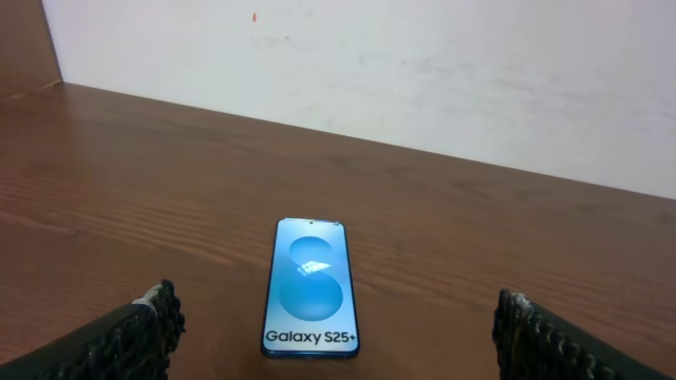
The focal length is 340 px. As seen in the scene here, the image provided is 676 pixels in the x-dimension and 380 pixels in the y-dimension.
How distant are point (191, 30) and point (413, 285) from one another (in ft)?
1.738

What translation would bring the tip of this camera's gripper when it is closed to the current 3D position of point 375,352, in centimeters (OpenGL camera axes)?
(2.9, -9.4, -17.4)

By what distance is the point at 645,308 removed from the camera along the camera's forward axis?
14.09 inches

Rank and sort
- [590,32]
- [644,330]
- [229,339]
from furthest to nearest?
[590,32], [644,330], [229,339]

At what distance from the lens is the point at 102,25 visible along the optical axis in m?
0.574

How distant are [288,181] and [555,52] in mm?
447

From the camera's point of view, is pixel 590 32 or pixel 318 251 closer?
pixel 318 251

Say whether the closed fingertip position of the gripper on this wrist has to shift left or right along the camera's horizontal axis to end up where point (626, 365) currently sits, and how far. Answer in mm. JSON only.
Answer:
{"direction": "right", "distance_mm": 52}

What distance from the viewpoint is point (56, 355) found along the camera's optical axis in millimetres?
62

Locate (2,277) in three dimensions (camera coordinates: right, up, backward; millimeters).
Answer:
(-271, -69, -272)

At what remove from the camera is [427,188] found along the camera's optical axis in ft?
1.654

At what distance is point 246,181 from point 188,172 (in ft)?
0.247

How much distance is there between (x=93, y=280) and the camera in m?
0.283

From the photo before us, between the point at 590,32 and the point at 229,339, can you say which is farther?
the point at 590,32

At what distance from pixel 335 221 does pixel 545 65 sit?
41.7 cm

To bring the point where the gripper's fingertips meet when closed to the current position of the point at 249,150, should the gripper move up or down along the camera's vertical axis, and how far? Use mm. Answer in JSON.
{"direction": "up", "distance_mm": 95}

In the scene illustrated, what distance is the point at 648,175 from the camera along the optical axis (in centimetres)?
60.1

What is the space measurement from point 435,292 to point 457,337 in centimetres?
4.9

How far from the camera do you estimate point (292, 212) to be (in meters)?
0.407

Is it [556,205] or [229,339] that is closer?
[229,339]

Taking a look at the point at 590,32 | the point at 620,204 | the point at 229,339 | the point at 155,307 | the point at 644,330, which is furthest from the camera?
the point at 620,204

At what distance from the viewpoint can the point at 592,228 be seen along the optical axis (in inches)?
18.94

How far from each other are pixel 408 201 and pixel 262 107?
0.320 metres

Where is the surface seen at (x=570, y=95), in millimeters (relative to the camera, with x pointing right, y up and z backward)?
(370, 153, -546)

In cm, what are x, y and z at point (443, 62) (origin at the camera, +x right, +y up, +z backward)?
(16.3, 20.3, -54.3)

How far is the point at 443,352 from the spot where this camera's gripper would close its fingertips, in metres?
0.225

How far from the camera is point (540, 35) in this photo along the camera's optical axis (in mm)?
509
